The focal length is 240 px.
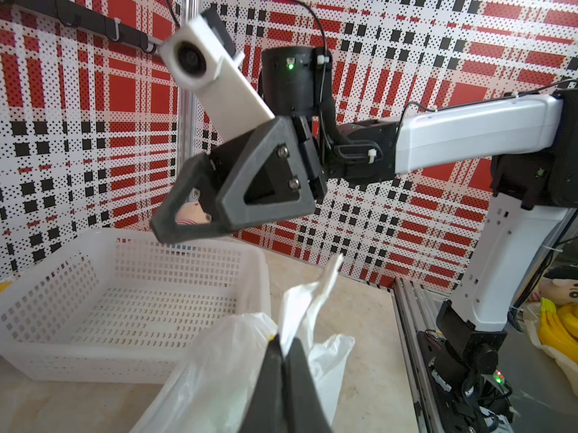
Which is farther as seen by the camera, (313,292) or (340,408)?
(340,408)

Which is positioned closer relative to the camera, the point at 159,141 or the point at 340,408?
the point at 340,408

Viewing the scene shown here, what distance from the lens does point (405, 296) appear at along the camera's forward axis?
67.8 cm

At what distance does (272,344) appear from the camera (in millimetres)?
90

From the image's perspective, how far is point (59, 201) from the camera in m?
0.49

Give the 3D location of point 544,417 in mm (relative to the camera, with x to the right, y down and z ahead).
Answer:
(448, 331, 443)

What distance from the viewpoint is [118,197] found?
2.017ft

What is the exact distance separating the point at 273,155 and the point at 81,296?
47.4cm

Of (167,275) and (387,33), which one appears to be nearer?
(167,275)

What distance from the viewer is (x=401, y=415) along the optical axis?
395 mm

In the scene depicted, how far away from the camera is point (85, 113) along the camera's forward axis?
0.48 meters

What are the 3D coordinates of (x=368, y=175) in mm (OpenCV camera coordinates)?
(83, -40, 256)

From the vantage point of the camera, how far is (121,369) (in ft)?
1.05

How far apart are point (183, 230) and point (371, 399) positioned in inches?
16.88

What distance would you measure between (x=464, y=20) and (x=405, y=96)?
17.1 cm

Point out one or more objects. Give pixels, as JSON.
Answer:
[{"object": "strip", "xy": [306, 299]}, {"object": "white lattice basket", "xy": [120, 344]}]

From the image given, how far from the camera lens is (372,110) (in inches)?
24.85

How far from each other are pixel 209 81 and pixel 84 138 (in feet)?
1.63
